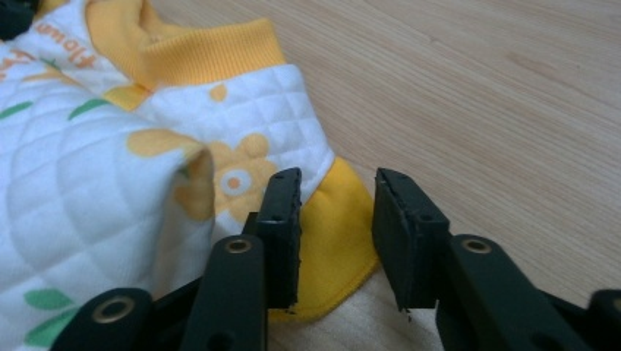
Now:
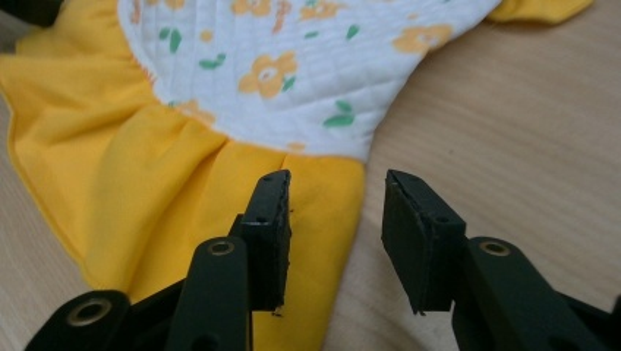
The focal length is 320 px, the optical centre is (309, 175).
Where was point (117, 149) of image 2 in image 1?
out of view
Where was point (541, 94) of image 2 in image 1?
[534, 216]
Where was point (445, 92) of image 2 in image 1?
hidden
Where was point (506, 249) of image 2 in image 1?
on the gripper
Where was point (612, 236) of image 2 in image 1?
out of view
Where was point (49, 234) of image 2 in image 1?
out of view
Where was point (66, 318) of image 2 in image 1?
on the gripper
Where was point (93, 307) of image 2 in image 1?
on the gripper
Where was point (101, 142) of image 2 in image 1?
out of view
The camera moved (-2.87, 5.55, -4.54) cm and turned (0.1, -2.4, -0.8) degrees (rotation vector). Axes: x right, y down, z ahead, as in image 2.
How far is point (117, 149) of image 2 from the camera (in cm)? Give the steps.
Match in image 1: out of view, so can't triangulate
Estimated depth: about 12.9 cm
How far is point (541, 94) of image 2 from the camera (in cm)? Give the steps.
Match in image 1: (534, 216)
Lens distortion: small
Without the rotation = (534, 216) rotated by (-0.1, 2.4, 0.8) degrees = (554, 221)
Disparity in y = 221 - 94 = 127 px
Pixels from centre = 221 - 175 = 46 px
Depth = (focal length * move down - pixels from centre * move ahead) / disparity = (320 * 5.55 - 46 * (-4.54)) / 127 = (1776 - (-208.84)) / 127 = 1984.84 / 127 = 15.6 cm
